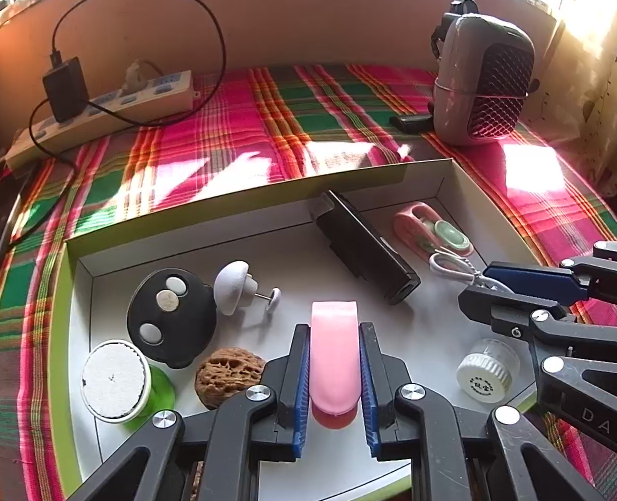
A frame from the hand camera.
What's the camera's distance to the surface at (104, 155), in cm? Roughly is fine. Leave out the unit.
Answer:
24
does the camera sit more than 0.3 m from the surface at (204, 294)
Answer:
No.
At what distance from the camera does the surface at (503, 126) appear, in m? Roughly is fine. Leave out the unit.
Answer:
0.24
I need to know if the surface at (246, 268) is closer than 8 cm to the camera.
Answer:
No.
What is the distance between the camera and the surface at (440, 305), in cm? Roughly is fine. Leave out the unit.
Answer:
15
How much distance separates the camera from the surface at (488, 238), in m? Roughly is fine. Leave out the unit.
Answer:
0.17
